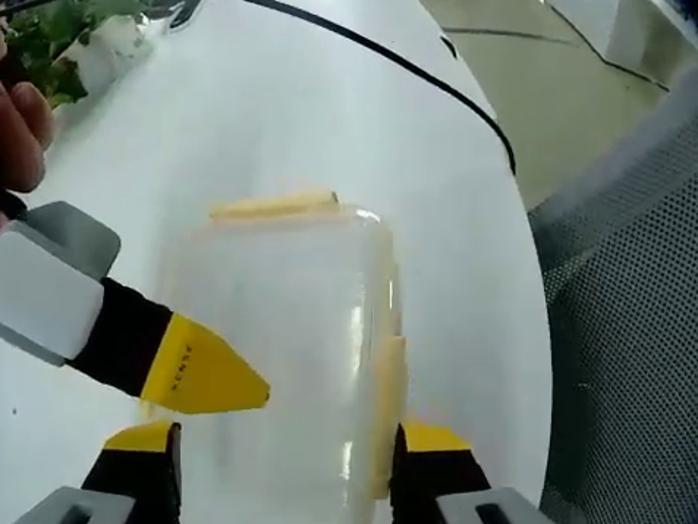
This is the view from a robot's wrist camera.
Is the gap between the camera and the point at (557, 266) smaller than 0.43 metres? Yes
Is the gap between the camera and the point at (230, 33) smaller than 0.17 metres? No
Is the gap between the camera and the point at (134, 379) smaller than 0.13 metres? Yes
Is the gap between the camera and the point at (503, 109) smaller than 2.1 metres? Yes
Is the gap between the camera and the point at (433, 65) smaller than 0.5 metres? Yes
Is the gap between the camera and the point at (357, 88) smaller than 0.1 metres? No
